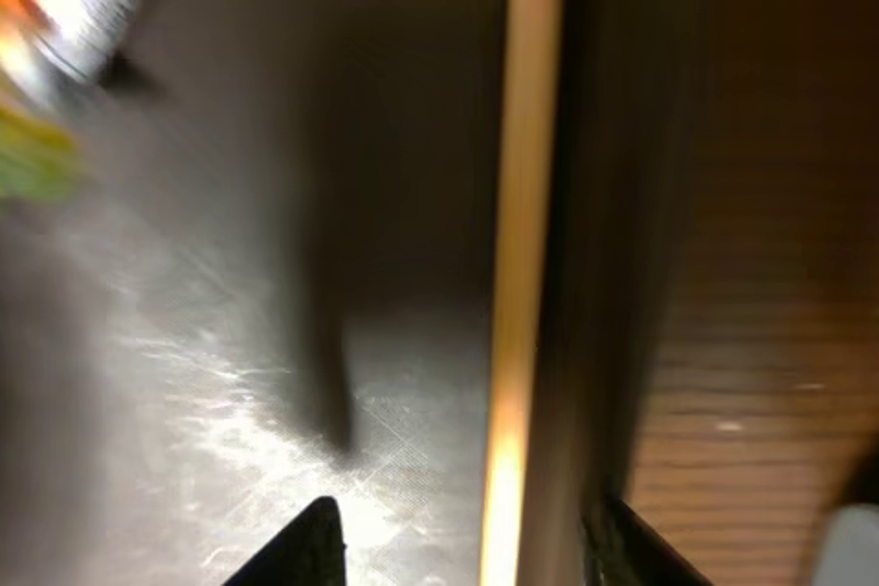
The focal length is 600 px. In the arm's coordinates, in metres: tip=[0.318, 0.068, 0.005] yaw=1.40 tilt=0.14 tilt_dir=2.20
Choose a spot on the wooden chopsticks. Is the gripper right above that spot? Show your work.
Wooden chopsticks: at (514, 276)
Where the gripper would land: (445, 498)
Gap right in the image ≈ 0.010 m
Gap up in the image ≈ 0.041 m
Image right, in the arm's axes = (cos(yaw), sin(yaw)) = (cos(1.40), sin(1.40)) = (0.170, 0.985)
Image up, in the arm's axes = (-sin(yaw), cos(yaw)) = (-0.985, 0.170)
Move = gap right × image right + gap up × image up = 0.010 × (0.170, 0.985) + 0.041 × (-0.985, 0.170) = (-0.039, 0.017) m
New position = tip + move = (0.318, 0.068) + (-0.039, 0.017) = (0.279, 0.085) m
Distance to move = √((-0.039)² + 0.017²) = 0.043 m
Lined up (within 0.02 m)? 0.043 ≥ 0.02, so no
